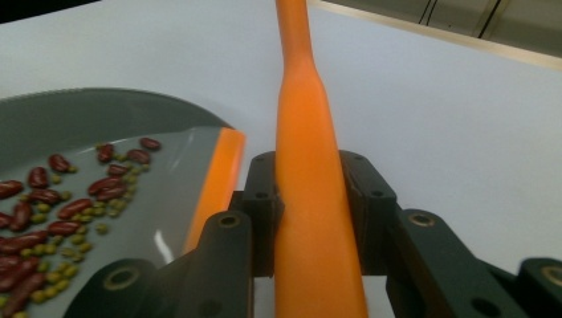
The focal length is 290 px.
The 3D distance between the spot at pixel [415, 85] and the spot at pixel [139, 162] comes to 9.2 inches.
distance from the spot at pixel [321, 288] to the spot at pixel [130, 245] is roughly 4.4 inches
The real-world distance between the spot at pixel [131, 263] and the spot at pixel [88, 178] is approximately 5.4 inches.
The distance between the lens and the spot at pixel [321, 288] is 2.6 inches.
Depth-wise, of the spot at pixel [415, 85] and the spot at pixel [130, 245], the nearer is the spot at pixel [130, 245].
